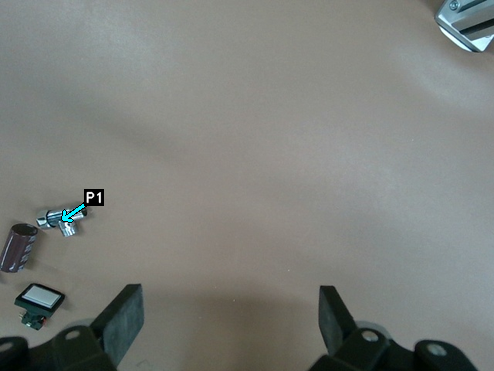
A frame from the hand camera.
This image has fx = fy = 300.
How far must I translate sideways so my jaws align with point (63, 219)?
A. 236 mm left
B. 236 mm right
A

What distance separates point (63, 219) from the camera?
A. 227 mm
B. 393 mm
B

